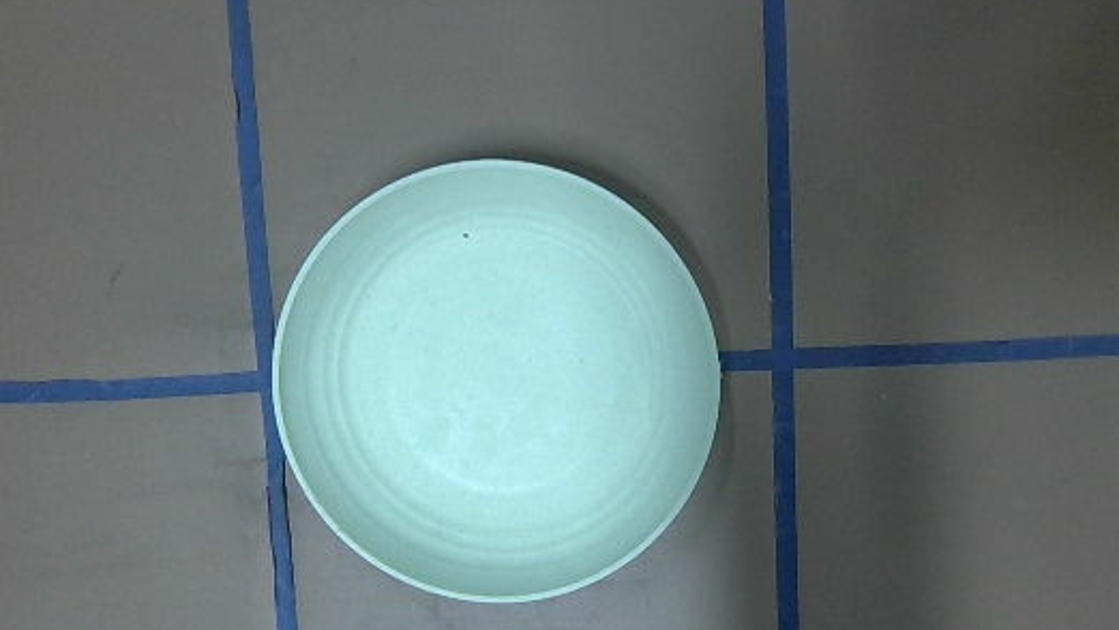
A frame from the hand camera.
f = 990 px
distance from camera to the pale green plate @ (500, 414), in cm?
Approximately 47.0 centimeters
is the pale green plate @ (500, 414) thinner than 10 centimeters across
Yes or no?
No
